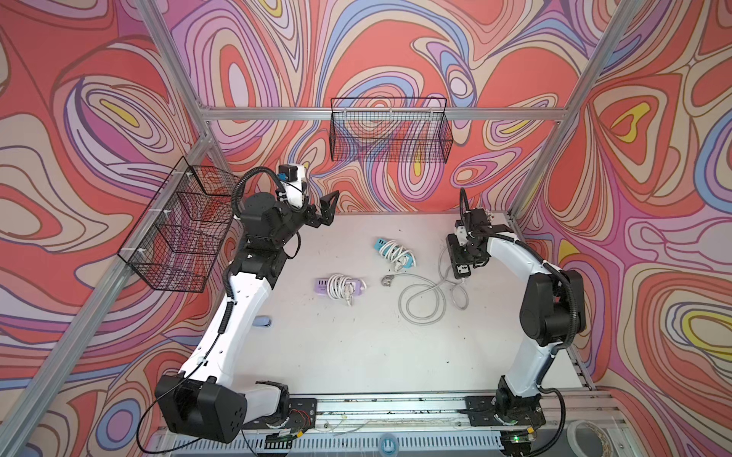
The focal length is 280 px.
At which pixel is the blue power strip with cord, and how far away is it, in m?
(402, 258), 0.996 m
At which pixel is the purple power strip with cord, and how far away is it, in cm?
(339, 286), 91.9 cm
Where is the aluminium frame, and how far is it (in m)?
(562, 114), 0.910 m
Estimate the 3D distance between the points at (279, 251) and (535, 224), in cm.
101.9
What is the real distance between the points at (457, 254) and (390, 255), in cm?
24.7
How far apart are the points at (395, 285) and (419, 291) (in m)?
0.09
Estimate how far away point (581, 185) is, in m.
0.87
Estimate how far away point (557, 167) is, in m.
1.00
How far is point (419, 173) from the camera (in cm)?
111.9
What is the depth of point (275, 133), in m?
0.98
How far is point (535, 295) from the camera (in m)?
0.51
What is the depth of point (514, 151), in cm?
104.5
